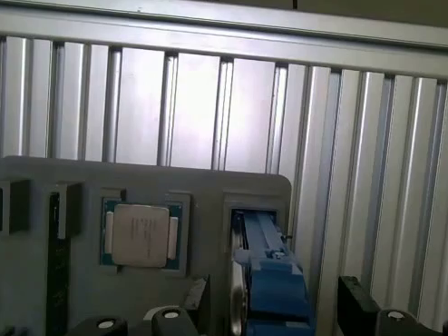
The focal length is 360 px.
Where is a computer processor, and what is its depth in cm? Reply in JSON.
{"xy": [141, 234], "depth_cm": 23.8}
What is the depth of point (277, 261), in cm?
12.3
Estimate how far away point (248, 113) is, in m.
0.26
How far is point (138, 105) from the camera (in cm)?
25.2
